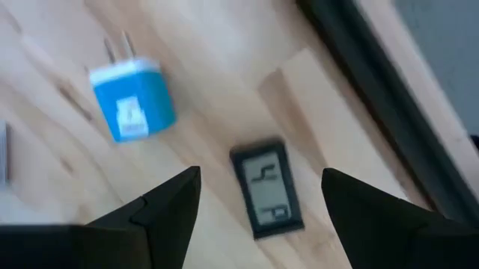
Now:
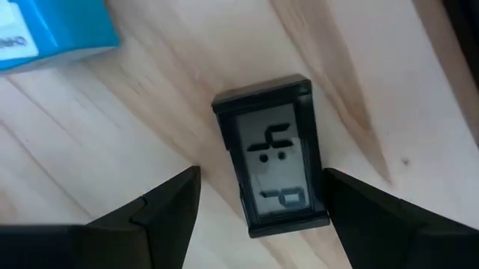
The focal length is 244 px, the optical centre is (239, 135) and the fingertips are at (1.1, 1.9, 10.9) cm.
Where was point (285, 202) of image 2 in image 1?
[275, 215]
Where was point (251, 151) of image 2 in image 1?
[252, 182]
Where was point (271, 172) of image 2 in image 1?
[265, 195]
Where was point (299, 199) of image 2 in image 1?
[284, 213]
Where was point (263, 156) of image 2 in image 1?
[258, 186]
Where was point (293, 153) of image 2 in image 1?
[278, 183]
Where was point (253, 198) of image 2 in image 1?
[255, 213]
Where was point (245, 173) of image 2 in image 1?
[249, 197]
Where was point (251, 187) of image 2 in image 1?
[254, 205]
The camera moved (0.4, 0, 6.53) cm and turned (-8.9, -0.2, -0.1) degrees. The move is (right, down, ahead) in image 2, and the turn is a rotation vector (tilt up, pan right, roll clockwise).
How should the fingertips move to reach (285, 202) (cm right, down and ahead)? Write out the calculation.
In image 1: (275, 215)
Lens distortion: small
With the camera's turn undone = (275, 215) rotated by (8.9, 0.2, 0.1) degrees = (274, 175)
Shift in y = 175 - 202 = -27 px
Pixels from centre = 175 - 135 = 40 px
Depth = (focal length * move down - pixels from centre * move ahead) / shift = (244 * 0 - 40 * 6.53) / (-27) = (0 - 261.2) / (-27) = -261.2 / (-27) = 9.7 cm
Right of the camera = (x - centre x) * depth / focal length = (285 - 239) * 9.7 / 244 = 1.8 cm
Down from the camera = (y - centre y) * depth / focal length = (202 - 135) * 9.7 / 244 = 2.7 cm
Offset = (right, down, depth) - fingertips = (1.8, 2.7, 9.7) - (1.1, 1.9, 10.9) = (0.7, 0.8, -1.2) cm
Is that point where the fingertips would close? yes
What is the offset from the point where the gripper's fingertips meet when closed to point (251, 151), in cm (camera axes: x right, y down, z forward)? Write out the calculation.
In image 1: (252, 182)
Lens distortion: small
With the camera's turn undone = (252, 182) rotated by (8.9, 0.2, 0.1) degrees = (253, 144)
Shift in y = 144 - 151 = -7 px, too small to triangulate
Depth by eye ~ 9.3 cm
Right of the camera = (x - centre x) * depth / focal length = (251 - 239) * 9.3 / 244 = 0.5 cm
Down from the camera = (y - centre y) * depth / focal length = (151 - 135) * 9.3 / 244 = 0.6 cm
Offset = (right, down, depth) - fingertips = (0.5, 0.6, 9.3) - (1.1, 1.9, 10.9) = (-0.6, -1.3, -1.6) cm
Is that point where the fingertips would close? maybe
